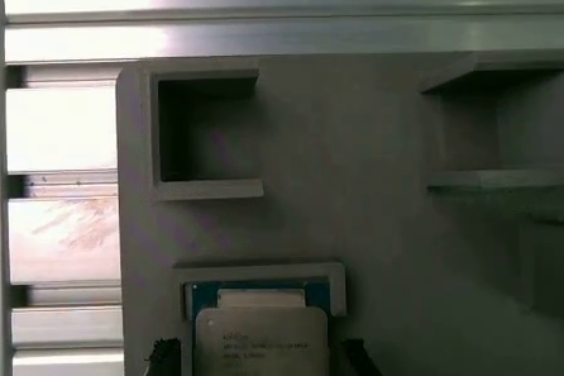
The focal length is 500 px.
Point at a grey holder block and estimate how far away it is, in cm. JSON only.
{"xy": [510, 113], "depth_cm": 16.8}
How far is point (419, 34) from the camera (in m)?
0.185
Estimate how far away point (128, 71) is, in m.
0.177
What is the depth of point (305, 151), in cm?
17.7
